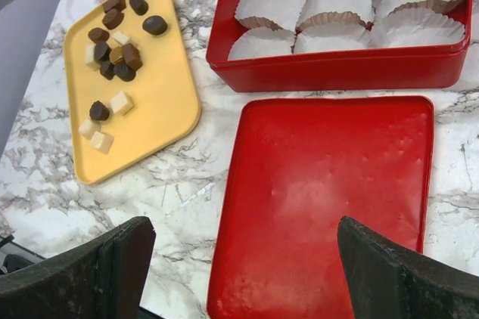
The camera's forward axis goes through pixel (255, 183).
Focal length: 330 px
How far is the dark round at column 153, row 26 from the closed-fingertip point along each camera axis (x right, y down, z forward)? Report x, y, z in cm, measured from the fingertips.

(-14.0, -24.4, 31.8)

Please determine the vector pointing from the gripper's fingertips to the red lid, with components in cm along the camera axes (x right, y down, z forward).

(8.4, -4.6, 18.8)

